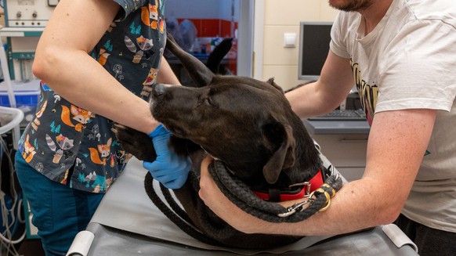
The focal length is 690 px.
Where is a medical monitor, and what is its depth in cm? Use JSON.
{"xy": [313, 48], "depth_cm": 321.8}
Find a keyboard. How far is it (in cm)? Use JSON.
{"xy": [342, 115], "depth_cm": 320.0}
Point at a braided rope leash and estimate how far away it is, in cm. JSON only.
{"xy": [272, 207], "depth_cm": 124.4}
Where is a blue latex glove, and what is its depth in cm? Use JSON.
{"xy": [167, 161], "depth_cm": 140.4}
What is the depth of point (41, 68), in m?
1.316
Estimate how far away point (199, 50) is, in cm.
408.0
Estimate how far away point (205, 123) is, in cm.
136.8
